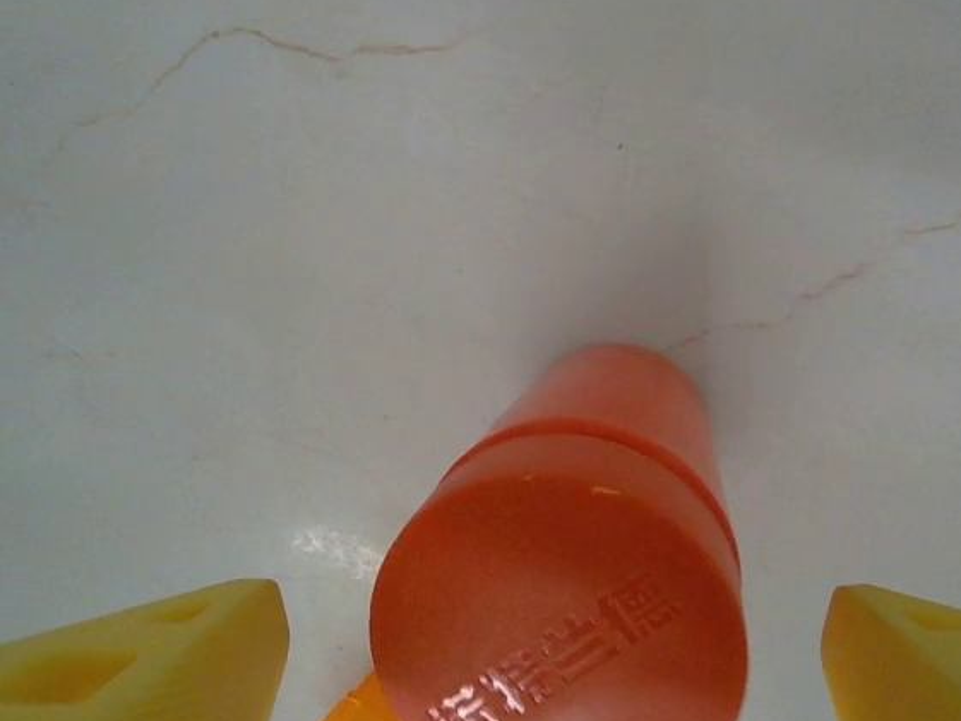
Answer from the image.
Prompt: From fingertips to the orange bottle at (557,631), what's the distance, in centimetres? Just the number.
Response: 0.9

